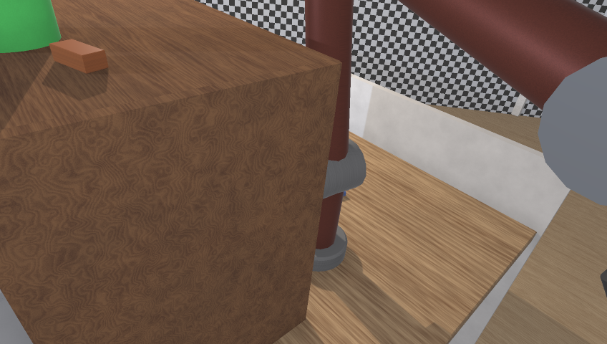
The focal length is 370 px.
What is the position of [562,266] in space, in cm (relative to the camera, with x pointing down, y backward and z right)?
(41.1, -159.7, 112.1)

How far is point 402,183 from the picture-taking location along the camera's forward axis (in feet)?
2.905

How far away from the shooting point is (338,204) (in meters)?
0.595

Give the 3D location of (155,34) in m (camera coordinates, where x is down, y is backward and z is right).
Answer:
(-0.137, -0.367, -0.147)

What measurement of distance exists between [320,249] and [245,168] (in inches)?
13.98

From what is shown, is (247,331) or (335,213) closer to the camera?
(247,331)

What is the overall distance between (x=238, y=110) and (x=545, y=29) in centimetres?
21.4

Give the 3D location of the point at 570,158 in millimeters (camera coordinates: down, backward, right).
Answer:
(-8, -216, 157)

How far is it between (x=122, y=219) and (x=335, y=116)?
0.325m

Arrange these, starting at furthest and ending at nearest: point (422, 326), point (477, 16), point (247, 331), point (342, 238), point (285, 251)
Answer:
point (342, 238)
point (422, 326)
point (247, 331)
point (285, 251)
point (477, 16)

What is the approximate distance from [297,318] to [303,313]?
0.44 inches

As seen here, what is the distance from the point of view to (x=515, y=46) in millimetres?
246

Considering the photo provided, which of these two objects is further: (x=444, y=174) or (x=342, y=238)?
(x=444, y=174)

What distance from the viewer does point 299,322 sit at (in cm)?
55.6

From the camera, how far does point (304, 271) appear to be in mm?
488

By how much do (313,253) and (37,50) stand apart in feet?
1.166

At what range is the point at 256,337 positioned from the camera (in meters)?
0.487

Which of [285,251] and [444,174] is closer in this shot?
[285,251]

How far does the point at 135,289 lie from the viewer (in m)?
0.304

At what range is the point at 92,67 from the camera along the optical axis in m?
0.273

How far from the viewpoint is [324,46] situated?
473 millimetres

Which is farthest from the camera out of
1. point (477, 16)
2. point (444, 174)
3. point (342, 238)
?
point (444, 174)

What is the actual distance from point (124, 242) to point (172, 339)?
5.84 inches
